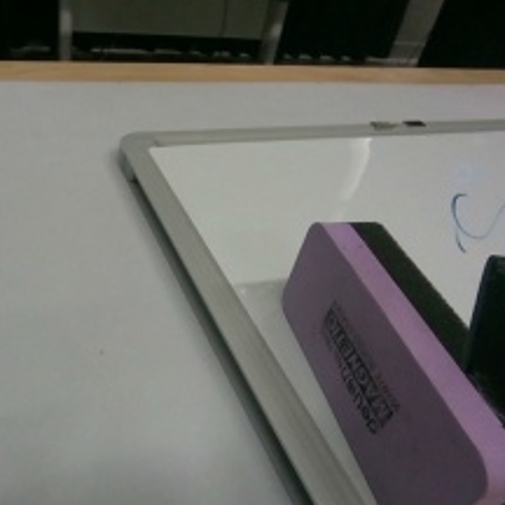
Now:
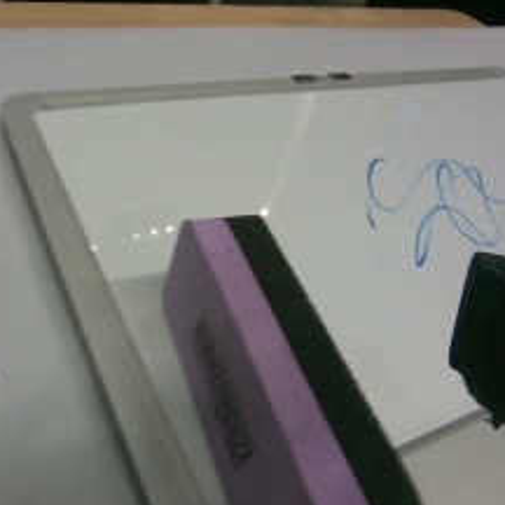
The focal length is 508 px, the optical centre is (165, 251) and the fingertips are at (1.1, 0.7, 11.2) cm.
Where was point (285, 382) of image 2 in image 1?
[426, 345]
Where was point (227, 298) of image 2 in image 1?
[363, 281]
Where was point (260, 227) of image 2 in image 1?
[380, 231]
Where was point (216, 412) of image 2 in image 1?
[349, 387]
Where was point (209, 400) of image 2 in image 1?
[342, 378]
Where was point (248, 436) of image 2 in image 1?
[390, 398]
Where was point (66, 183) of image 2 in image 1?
[185, 206]
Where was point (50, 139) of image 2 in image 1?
[165, 170]
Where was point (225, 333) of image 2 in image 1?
[362, 312]
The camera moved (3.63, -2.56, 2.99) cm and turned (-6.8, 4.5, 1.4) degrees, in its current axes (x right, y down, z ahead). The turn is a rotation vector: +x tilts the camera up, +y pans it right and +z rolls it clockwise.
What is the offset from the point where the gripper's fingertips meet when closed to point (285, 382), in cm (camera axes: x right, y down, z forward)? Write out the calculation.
In image 1: (426, 345)
Lens distortion: small
With the camera's turn undone = (426, 345) rotated by (6.8, -4.5, -1.4) degrees = (376, 276)
Parallax in y = 276 - 382 = -106 px
Pixels from centre = 276 - 251 = 25 px
Depth = (focal length × move down - pixels from centre × move ahead) / parallax = (508 × (-2.56) - 25 × 2.99) / (-106) = (-1300.48 - 74.75) / (-106) = -1375.23 / (-106) = 13.0 cm
Right of the camera = (x - centre x) × depth / focal length = (285 - 165) × 13.0 / 508 = 3.1 cm
Down from the camera = (y - centre y) × depth / focal length = (382 - 251) × 13.0 / 508 = 3.4 cm
Offset = (right, down, depth) - fingertips = (3.1, 3.4, 13.0) - (1.1, 0.7, 11.2) = (2.0, 2.7, 1.8) cm
Would the fingertips close on that exact spot? no
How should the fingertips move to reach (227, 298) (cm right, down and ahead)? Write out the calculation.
In image 1: (363, 281)
Lens distortion: small
With the camera's turn undone = (363, 281) rotated by (6.8, -4.5, -1.4) degrees = (318, 216)
Parallax in x = 318 - 227 = 91 px
Pixels from centre = 318 - 165 = 153 px
Depth = (focal length × move right - pixels from centre × move ahead) / parallax = (508 × 3.63 - 153 × 2.99) / 91 = (1844.04 - 457.47) / 91 = 1386.57 / 91 = 15.2 cm
Right of the camera = (x - centre x) × depth / focal length = (227 - 165) × 15.2 / 508 = 1.9 cm
Down from the camera = (y - centre y) × depth / focal length = (298 - 251) × 15.2 / 508 = 1.4 cm
Offset = (right, down, depth) - fingertips = (1.9, 1.4, 15.2) - (1.1, 0.7, 11.2) = (0.8, 0.7, 4.0) cm
Would the fingertips close on that exact spot? no
